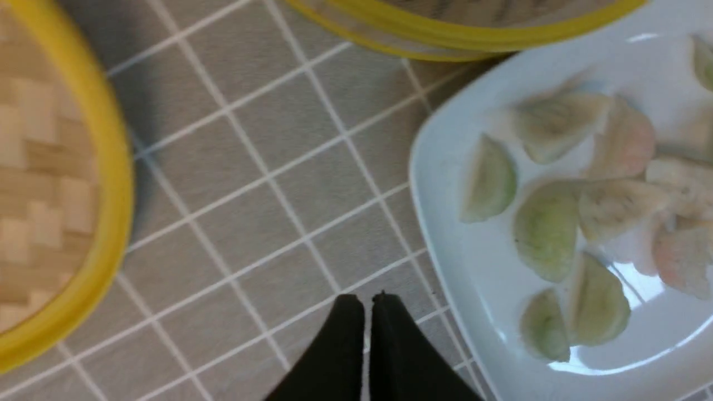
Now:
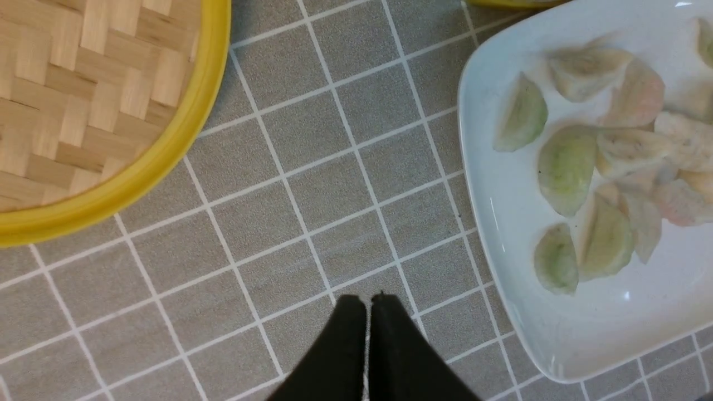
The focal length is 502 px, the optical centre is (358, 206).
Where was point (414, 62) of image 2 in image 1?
[358, 136]
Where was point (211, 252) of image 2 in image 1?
[165, 363]
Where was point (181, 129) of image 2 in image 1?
[102, 257]
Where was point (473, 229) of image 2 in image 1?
[447, 307]
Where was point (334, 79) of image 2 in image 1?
[270, 168]
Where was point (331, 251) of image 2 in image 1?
[296, 346]
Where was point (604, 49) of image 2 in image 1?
[578, 94]
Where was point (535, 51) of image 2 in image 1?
[497, 109]
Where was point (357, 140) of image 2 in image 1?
[308, 229]
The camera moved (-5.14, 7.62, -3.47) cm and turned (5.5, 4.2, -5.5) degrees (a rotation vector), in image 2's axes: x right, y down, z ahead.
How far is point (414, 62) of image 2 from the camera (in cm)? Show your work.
In image 1: (358, 136)
Lens distortion: small
With the camera's turn undone = (358, 136) rotated by (-5.5, -4.2, 5.5) degrees = (326, 183)
Parallax in y = 183 - 62 = 121 px
Pixels from centre = 183 - 206 = -23 px
Depth = (focal length × move down - pixels from centre × move ahead) / parallax = (502 × 7.62 - (-23) × (-3.47)) / 121 = (3825.24 - 79.81) / 121 = 3745.43 / 121 = 31.0 cm
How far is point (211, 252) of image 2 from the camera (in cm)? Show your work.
In image 1: (165, 363)
Lens distortion: small
With the camera's turn undone = (165, 363) rotated by (-5.5, -4.2, 5.5) degrees = (96, 401)
Parallax in y = 401 - 252 = 149 px
Pixels from centre = 401 - 206 = 195 px
Depth = (focal length × move down - pixels from centre × move ahead) / parallax = (502 × 7.62 - 195 × (-3.47)) / 149 = (3825.24 - (-676.65)) / 149 = 4501.89 / 149 = 30.2 cm
